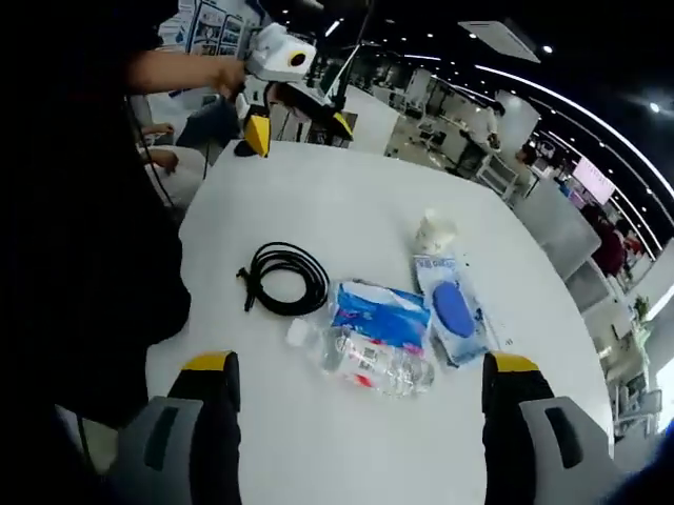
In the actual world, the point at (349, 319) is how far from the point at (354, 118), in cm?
Around 210.8 centimetres
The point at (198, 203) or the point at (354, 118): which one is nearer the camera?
The point at (198, 203)
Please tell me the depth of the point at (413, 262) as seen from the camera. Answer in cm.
Around 42.9 centimetres
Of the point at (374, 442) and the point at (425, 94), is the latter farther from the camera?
Yep
